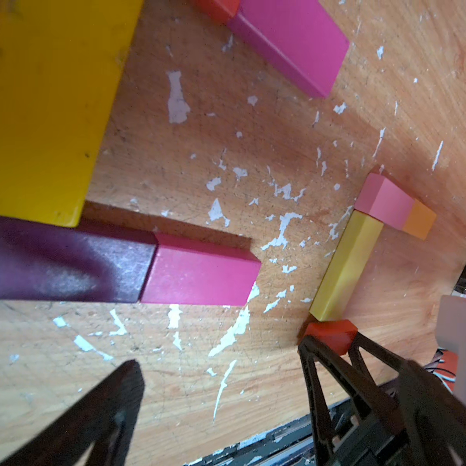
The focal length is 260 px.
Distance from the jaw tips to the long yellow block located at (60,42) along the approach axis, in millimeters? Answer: I'd say 28 mm.
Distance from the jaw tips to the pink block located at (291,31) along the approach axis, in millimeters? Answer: I'd say 74 mm.
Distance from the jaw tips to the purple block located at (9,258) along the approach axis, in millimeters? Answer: I'd say 10 mm.
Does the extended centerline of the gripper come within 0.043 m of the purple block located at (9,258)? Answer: Nope.
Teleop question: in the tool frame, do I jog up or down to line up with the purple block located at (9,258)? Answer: Move up.
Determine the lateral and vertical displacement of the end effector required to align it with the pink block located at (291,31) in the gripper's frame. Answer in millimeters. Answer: Move 10 mm right and 107 mm up.
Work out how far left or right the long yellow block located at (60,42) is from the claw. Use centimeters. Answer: 6 cm left or so.
